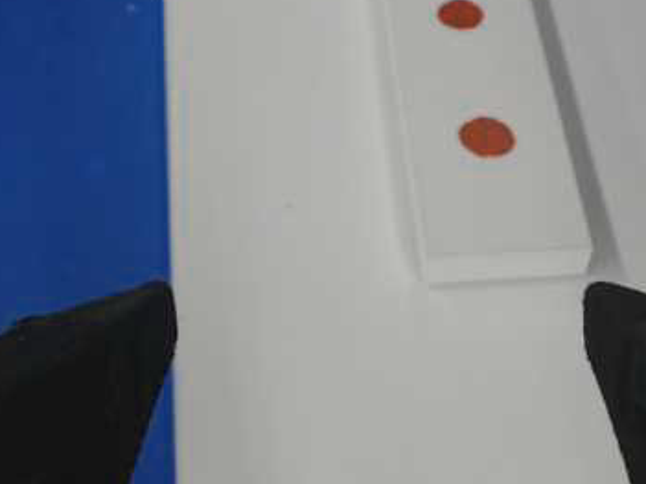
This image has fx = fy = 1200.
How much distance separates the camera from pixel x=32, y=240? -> Around 0.406 meters.
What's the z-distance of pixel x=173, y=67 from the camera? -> Around 0.453 meters.
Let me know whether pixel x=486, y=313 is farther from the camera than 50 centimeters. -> No.
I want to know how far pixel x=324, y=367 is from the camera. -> Around 0.377 meters.
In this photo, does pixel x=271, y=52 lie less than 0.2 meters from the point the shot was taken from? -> No.
